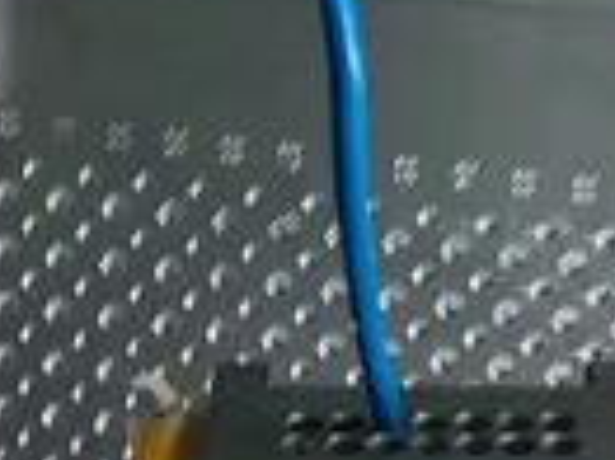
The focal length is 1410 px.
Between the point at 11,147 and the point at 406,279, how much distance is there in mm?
145

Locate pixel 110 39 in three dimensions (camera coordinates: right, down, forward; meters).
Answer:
(-0.066, -0.064, 0.484)

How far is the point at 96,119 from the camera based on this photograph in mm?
492

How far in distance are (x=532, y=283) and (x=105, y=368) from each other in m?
0.16

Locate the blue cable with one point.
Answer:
[345,25]

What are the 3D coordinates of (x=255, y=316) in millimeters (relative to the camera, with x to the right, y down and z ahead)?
(-18, 30, 496)

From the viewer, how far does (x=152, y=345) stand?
507mm

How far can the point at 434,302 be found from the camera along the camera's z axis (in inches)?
18.93

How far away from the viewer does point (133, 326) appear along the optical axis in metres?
0.51

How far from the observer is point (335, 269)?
48.6 cm

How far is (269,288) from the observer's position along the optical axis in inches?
19.43

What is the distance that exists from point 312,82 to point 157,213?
73 mm

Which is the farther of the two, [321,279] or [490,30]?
[321,279]

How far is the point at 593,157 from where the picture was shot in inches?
18.01

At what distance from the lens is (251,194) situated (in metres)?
0.49

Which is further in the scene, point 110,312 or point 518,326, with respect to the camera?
point 110,312

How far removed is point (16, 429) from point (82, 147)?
11.0cm
